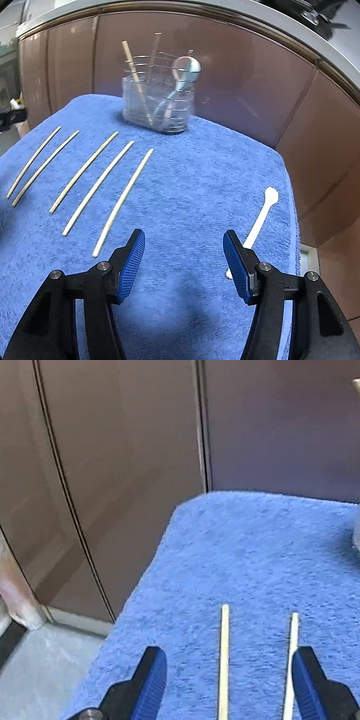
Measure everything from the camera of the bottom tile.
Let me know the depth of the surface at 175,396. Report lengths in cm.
~39.4 cm

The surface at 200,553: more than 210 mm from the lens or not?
yes

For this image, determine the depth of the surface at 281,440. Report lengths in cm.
~37.9 cm

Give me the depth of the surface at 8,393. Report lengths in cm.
~48.1 cm

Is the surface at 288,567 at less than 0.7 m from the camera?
yes

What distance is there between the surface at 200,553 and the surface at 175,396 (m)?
~0.205 m

